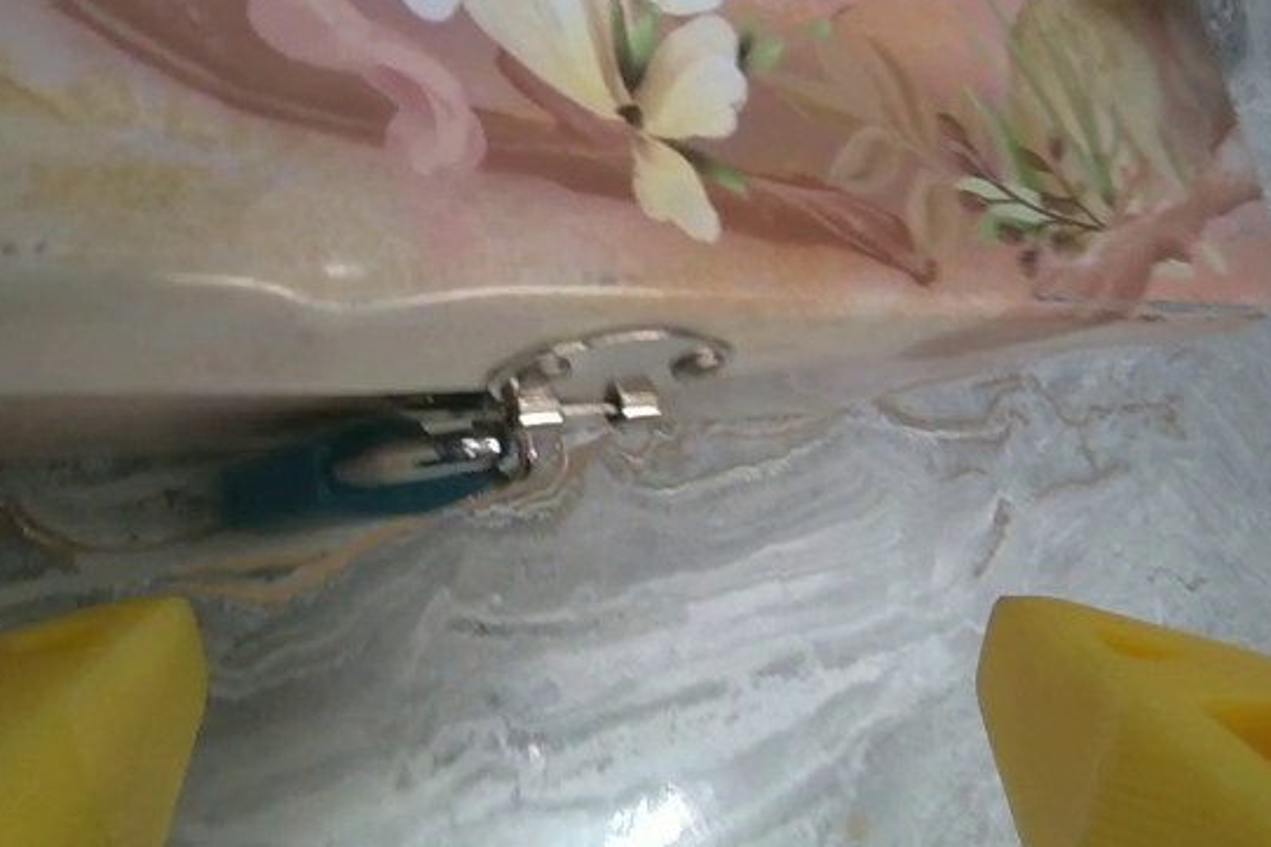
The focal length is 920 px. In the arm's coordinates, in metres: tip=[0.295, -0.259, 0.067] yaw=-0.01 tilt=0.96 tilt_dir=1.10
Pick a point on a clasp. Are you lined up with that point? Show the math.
Clasp: at (610, 381)
Where the gripper would land if lowered straight down: (395, 656)
Error right in the picture: about -0.006 m (as if seen from straight overhead; perspective puts the point's pixel right of the landing spot)
Error up in the picture: about 0.024 m
Picture right, in the arm's axes = (cos(yaw), sin(yaw)) = (cos(-0.01), sin(-0.01)) = (1.000, -0.010)
Picture up, in the arm's axes = (-sin(yaw), cos(yaw)) = (0.010, 1.000)
Move = error right * picture right + error up * picture up = -0.006 * (1.000, -0.010) + 0.024 * (0.010, 1.000) = (-0.006, 0.024) m
New position = tip + move = (0.295, -0.259) + (-0.006, 0.024) = (0.289, -0.235) m
Distance to move = sqrt((-0.006)^2 + 0.024^2) = 0.025 m
Lined up (within 0.02 m)? 0.025 >= 0.02, so no
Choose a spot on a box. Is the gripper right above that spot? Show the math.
Box: at (521, 1)
Where the gripper would land if lowered straight down: (395, 656)
Error right in the picture: about -0.026 m (as if seen from straight overhead; perspective puts the point's pixel right of the landing spot)
Error up in the picture: about 0.047 m
Picture right, in the arm's axes = (cos(yaw), sin(yaw)) = (cos(-0.01), sin(-0.01)) = (1.000, -0.010)
Picture up, in the arm's axes = (-sin(yaw), cos(yaw)) = (0.010, 1.000)
Move = error right * picture right + error up * picture up = -0.026 * (1.000, -0.010) + 0.047 * (0.010, 1.000) = (-0.026, 0.047) m
New position = tip + move = (0.295, -0.259) + (-0.026, 0.047) = (0.269, -0.212) m
Distance to move = sqrt((-0.026)^2 + 0.047^2) = 0.054 m
Lined up (within 0.02 m)? 0.054 >= 0.02, so no
